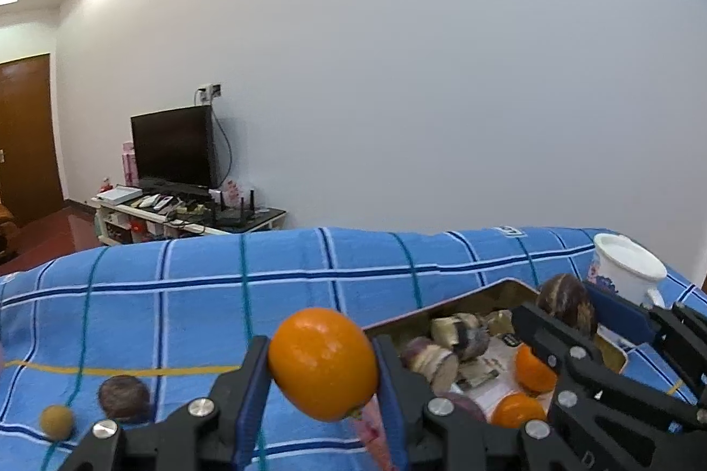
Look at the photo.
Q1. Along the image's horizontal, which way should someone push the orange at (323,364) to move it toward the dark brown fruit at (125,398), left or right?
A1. Left.

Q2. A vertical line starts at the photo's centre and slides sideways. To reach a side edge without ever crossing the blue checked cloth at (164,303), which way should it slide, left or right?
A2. Right.

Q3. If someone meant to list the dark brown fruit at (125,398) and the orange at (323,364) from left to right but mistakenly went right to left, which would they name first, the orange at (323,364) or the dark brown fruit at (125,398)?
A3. The orange.

